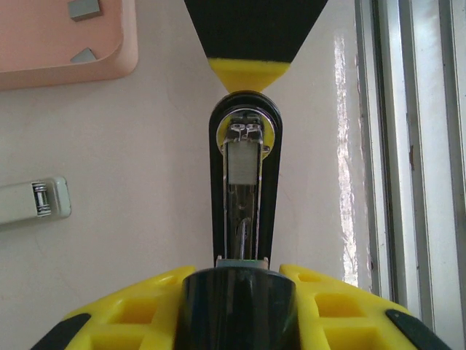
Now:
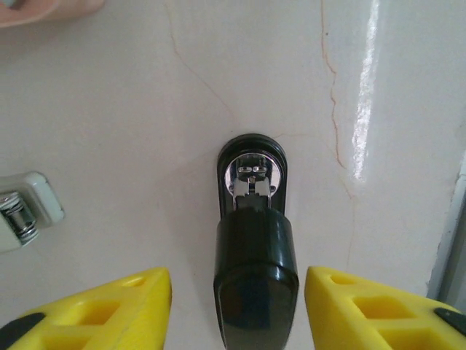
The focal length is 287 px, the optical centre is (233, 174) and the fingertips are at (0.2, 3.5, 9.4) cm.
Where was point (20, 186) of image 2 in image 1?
[47, 181]
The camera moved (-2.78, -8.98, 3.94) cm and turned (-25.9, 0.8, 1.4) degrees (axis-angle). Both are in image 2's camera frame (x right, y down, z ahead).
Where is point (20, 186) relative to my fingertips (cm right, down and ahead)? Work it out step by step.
Match in image 1: (47, 181)
Lens distortion: small
With the camera's turn undone = (47, 181) rotated by (25.9, -0.8, -1.4) degrees = (22, 48)
Parallax in y = 48 - 186 = -138 px
Pixels from centre = 48 - 174 = -126 px
Depth = (focal length * move down - pixels from centre * move ahead) / parallax = (287 * (-8.98) - (-126) * 3.94) / (-138) = (-2577.26 - (-496.44)) / (-138) = -2080.82 / (-138) = 15.1 cm
Right of the camera ~ -11.4 cm
Down from the camera ~ 0.6 cm
From the fingertips = (right, down, depth) - fingertips = (-11.4, 0.6, 15.1) - (0.2, 3.5, 9.4) = (-11.6, -2.9, 5.7) cm
Would closing now pinch that exact spot? no
